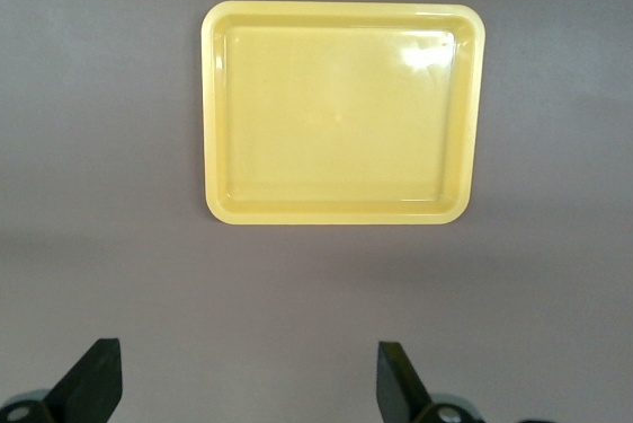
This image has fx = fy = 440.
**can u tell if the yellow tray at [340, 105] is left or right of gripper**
right

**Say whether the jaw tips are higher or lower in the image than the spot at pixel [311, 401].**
higher

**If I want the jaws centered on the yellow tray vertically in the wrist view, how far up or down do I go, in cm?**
up: 12.3

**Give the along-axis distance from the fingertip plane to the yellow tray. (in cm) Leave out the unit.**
40.2

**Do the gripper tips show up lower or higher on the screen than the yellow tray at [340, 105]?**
lower

